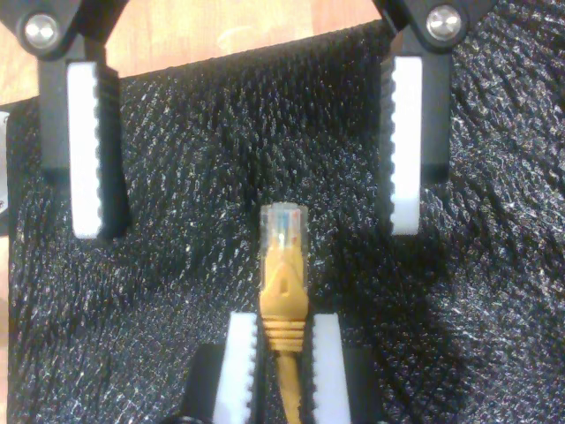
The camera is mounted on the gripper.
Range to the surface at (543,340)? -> 34.1 centimeters
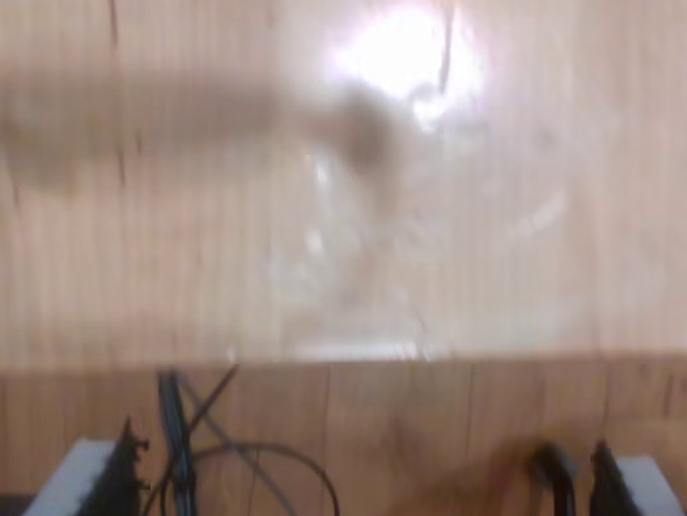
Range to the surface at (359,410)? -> 85.8 centimeters
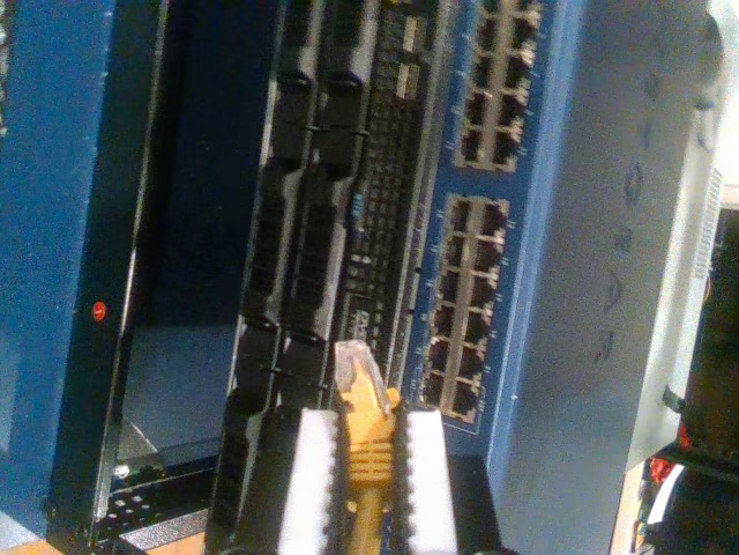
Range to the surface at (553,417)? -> 31.5 centimeters
